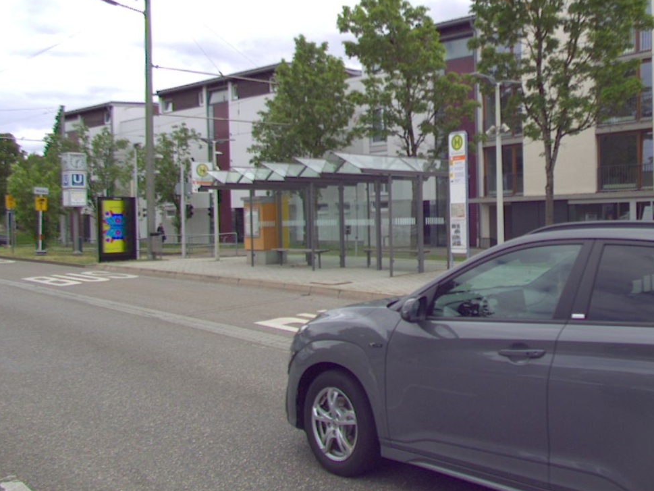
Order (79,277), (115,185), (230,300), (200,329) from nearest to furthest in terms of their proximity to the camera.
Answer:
(200,329)
(230,300)
(79,277)
(115,185)

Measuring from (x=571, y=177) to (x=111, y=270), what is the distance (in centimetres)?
1836

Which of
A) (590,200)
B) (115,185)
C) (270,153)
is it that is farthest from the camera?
(115,185)

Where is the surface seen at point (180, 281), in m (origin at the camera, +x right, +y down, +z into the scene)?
(-3.83, 0.92, 18.85)

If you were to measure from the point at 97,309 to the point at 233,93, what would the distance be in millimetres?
34045

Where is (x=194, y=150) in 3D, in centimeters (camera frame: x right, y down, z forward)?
(-907, -647, 4898)

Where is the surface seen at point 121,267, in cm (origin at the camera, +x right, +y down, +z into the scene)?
(-655, 69, 2322)

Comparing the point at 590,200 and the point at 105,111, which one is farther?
the point at 105,111

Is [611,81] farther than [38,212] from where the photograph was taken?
No

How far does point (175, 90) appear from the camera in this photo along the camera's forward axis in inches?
1965

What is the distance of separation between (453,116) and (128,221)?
13.4 m

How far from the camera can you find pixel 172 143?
50908mm

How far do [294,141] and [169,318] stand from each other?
2520 centimetres

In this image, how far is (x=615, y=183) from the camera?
2833 centimetres

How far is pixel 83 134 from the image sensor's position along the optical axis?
55172 mm

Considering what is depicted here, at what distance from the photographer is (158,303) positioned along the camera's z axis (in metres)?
14.6

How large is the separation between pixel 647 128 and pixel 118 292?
20.0m

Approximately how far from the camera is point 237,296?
1476 centimetres

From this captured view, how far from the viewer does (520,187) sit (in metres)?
33.5

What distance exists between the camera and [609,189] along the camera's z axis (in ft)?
87.6

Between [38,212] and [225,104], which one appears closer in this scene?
[38,212]

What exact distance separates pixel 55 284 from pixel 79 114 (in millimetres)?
43160

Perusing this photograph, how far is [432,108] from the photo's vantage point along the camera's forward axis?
27758mm
